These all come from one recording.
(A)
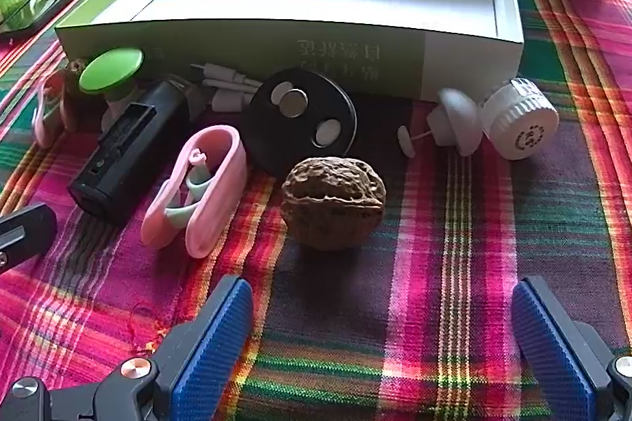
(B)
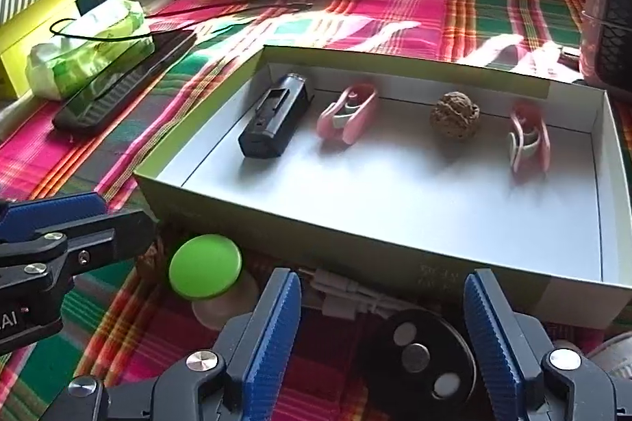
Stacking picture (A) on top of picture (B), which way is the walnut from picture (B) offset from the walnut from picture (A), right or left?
right
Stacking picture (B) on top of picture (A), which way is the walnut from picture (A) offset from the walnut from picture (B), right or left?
left
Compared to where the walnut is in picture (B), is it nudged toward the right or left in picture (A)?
left
